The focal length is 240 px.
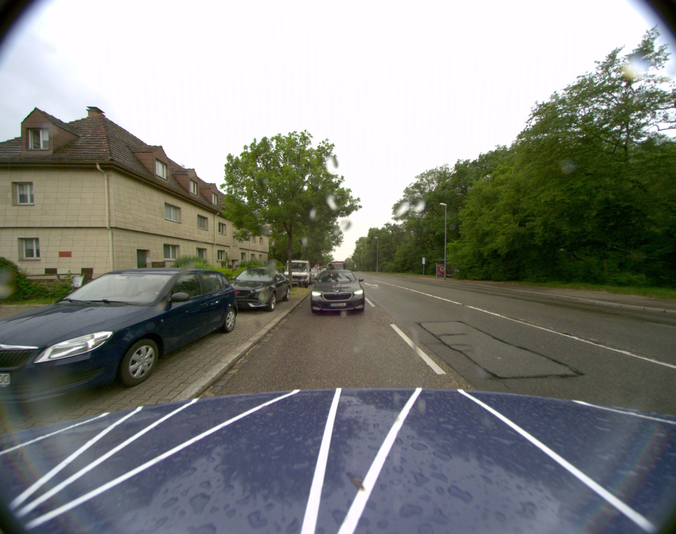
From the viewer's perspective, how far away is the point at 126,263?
12401mm

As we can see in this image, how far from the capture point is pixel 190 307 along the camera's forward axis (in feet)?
13.5

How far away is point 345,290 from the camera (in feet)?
26.5

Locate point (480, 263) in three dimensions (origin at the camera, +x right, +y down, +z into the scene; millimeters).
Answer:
(16399, -722, 27604)

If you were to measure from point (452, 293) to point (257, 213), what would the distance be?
39.9 ft

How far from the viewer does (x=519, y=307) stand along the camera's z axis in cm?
955

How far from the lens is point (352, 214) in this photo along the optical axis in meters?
14.5

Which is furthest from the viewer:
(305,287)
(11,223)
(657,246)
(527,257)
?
(527,257)

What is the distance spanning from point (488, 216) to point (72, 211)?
29701 millimetres

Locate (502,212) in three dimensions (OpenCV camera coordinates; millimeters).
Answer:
(14700, -5149, 21432)

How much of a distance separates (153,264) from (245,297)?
410 inches

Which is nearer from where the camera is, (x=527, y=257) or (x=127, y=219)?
(x=127, y=219)

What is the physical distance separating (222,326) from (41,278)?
38.4ft

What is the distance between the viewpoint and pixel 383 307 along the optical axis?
9794mm

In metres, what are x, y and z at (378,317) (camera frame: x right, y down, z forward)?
(1.29, 1.58, 7.82)

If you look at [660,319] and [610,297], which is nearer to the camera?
[660,319]

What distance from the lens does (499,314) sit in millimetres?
7994

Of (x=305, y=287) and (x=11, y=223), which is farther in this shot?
(x=305, y=287)

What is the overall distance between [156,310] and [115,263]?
1186 cm

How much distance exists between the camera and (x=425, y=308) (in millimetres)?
9196

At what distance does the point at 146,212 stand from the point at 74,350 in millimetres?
14394

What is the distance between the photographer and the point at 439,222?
131ft

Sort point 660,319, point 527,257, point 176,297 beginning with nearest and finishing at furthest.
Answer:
point 176,297 → point 660,319 → point 527,257
